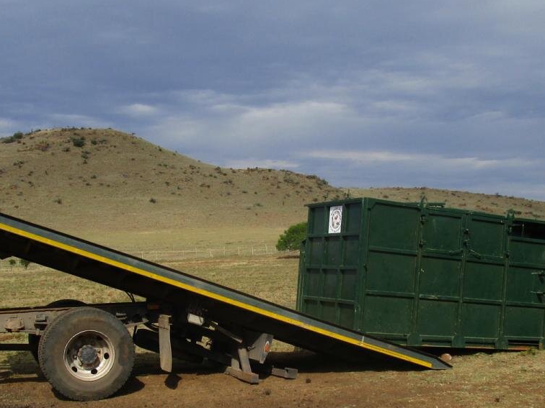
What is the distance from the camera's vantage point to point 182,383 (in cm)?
899

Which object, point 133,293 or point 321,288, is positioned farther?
point 321,288

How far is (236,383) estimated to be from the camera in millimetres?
8938

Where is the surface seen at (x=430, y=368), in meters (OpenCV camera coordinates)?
(2.09, 2.19, 9.53)

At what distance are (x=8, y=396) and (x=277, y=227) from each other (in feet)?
227

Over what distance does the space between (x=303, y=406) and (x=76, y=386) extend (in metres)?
2.52

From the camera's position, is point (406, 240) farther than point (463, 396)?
Yes

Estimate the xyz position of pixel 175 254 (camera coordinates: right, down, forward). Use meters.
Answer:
(-5.98, 3.15, 44.32)

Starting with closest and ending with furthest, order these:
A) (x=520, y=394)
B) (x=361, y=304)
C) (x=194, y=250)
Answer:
1. (x=520, y=394)
2. (x=361, y=304)
3. (x=194, y=250)

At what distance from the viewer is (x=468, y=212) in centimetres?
1037

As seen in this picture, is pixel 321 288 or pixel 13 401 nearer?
pixel 13 401

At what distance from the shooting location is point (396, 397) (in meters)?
7.97

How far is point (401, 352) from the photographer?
9363 mm

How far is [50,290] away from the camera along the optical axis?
75.7 ft

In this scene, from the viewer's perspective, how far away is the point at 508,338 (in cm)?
1069

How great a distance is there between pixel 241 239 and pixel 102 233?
1439cm

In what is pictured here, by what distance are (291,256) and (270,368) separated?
112ft

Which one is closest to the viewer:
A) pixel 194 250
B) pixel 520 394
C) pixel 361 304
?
pixel 520 394

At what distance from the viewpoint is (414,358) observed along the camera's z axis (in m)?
9.40

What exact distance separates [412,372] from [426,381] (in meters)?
0.68

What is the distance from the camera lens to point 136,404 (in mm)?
7836

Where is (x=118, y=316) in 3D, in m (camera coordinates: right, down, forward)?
(-1.84, 1.35, 8.49)

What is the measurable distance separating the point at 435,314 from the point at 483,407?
9.35 feet
